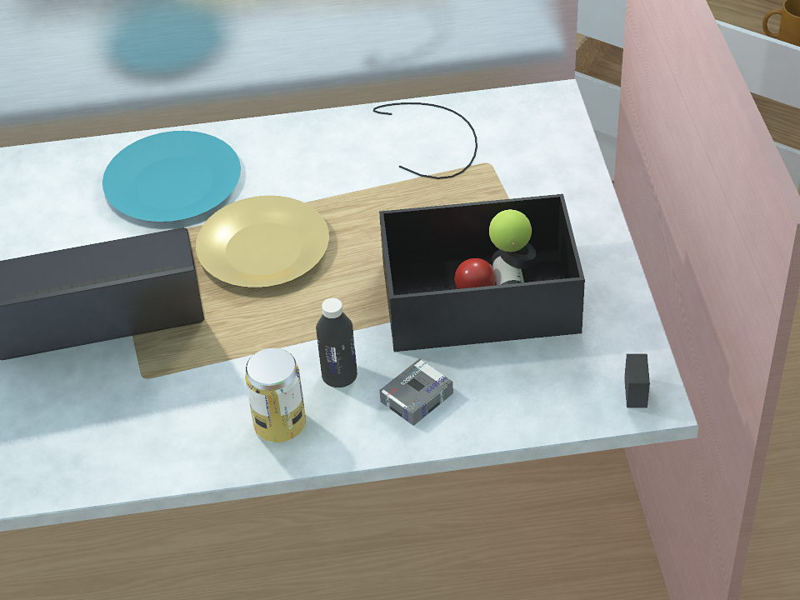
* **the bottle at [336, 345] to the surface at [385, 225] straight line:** 0.9 ft
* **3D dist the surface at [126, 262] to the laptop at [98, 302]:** 0.9 ft
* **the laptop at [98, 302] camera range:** 7.7 ft
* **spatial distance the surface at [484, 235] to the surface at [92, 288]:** 2.1 ft
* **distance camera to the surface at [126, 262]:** 8.5 ft
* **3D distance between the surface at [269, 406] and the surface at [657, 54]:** 3.1 ft
